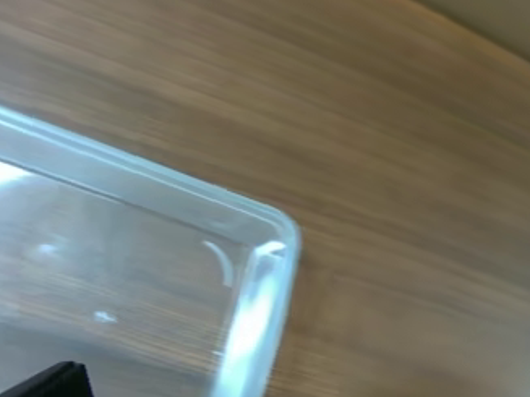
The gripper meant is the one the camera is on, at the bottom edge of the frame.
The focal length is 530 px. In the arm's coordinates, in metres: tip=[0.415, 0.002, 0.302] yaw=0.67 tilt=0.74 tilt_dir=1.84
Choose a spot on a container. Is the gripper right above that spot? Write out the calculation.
Container: pixel (31, 251)
Where the gripper would land: (196, 335)
Offset right in the picture: about -0.113 m
Offset up in the picture: about 0.055 m
Picture right, in the arm's axes = (cos(yaw), sin(yaw)) = (cos(0.67), sin(0.67)) = (0.784, 0.621)
Picture up, in the arm's axes = (-sin(yaw), cos(yaw)) = (-0.621, 0.784)
Move = offset right * picture right + offset up * picture up = -0.113 * (0.784, 0.621) + 0.055 * (-0.621, 0.784) = (-0.123, -0.027) m
Goal = tip + move = (0.415, 0.002) + (-0.123, -0.027) = (0.292, -0.025) m
Length of the move = sqrt((-0.123)^2 + (-0.027)^2) = 0.126 m
Lined up (within 0.02 m)? 0.126 >= 0.02, so no
